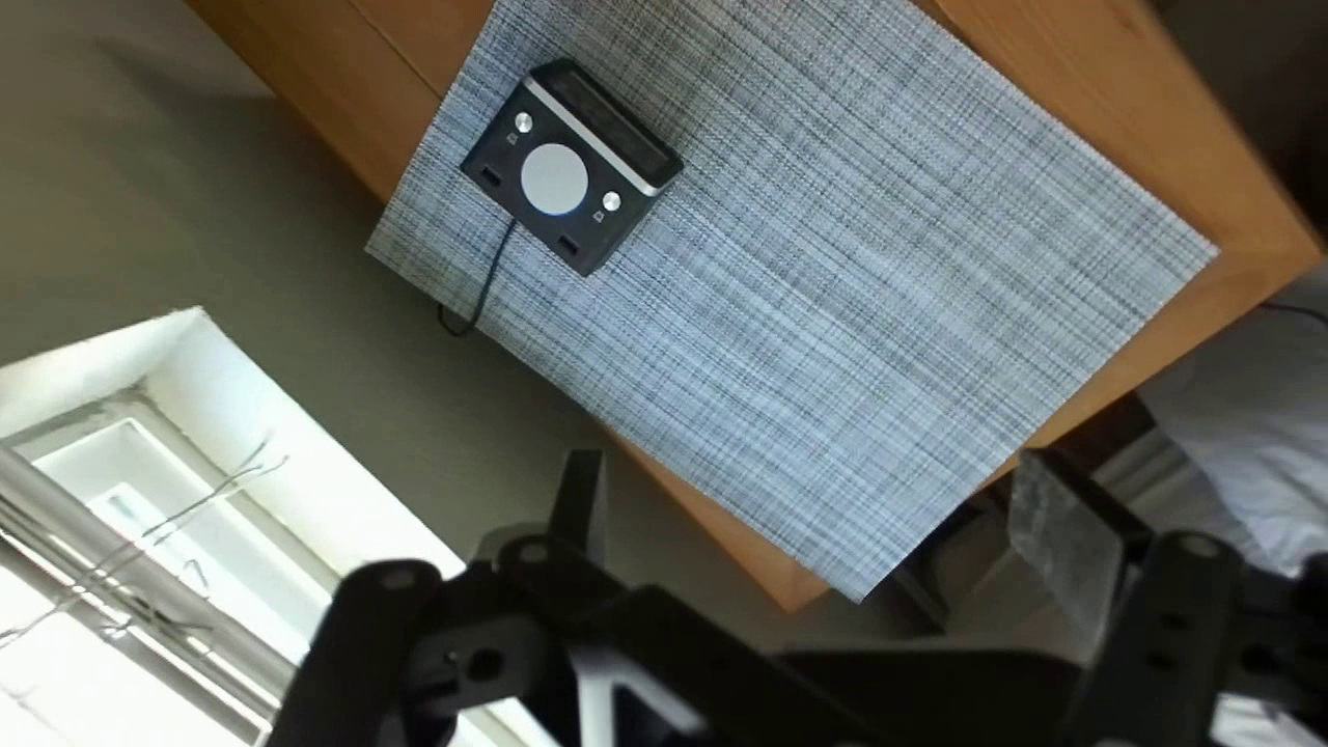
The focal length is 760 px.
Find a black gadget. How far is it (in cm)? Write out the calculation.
Pixel: (569, 162)
Edge pixels: (504, 104), (637, 221)
Span in the image = √((637 - 504)² + (221 - 104)²) = 177 px
Real span ≈ 10.0 cm
Distance = focal length × real span / span in the image = 760 × 10.0 / 177 = 42.9 cm
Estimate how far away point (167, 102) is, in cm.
54.6
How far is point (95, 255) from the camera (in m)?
0.42
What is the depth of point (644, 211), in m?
0.44
